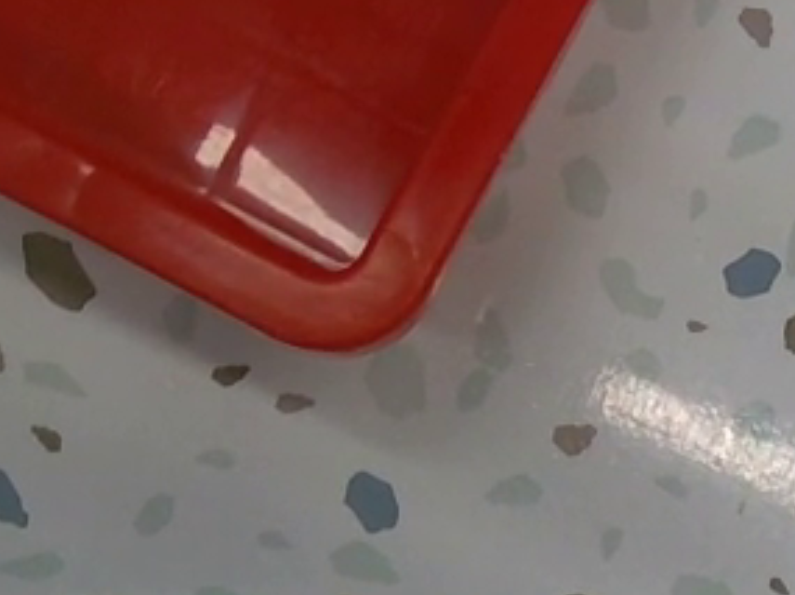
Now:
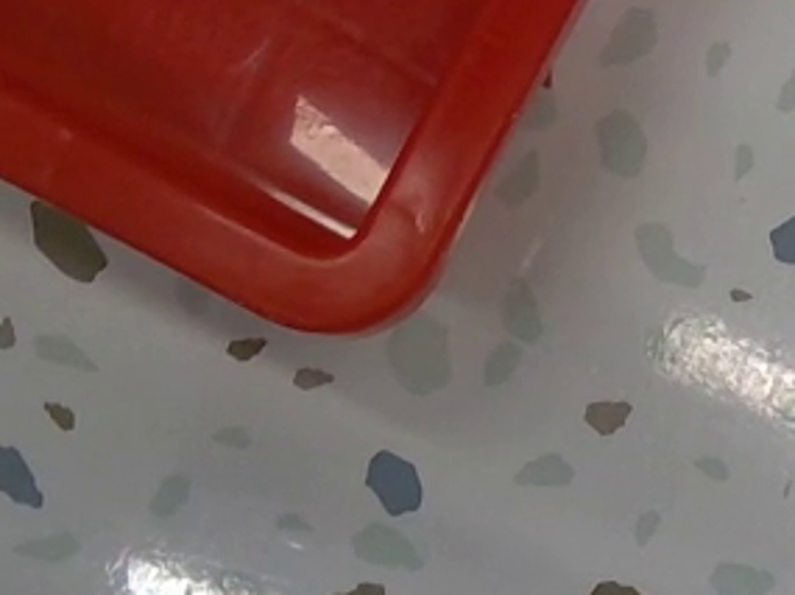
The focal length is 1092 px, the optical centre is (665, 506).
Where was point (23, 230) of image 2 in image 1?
[15, 261]
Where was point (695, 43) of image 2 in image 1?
[653, 96]
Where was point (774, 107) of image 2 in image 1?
[725, 155]
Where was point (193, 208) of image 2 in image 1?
[205, 235]
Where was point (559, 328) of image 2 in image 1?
[528, 356]
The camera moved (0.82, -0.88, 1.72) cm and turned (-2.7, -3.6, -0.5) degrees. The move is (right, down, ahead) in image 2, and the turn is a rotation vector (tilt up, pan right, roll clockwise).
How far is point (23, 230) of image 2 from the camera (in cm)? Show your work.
In image 1: (15, 261)
Lens distortion: too large to triangulate
Depth ~ 24.6 cm
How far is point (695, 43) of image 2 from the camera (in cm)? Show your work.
In image 1: (653, 96)
Lens distortion: small
With the camera's turn undone = (653, 96) rotated by (2.7, 3.6, 0.5) degrees = (726, 36)
Disparity in x = 726 - 695 = 31 px
Pixels from centre = 726 - 665 = 61 px
Depth = (focal length * move right - pixels from centre * move ahead) / disparity = (1092 * 0.82 - 61 * 1.72) / 31 = (895.44 - 104.92) / 31 = 790.52 / 31 = 25.5 cm
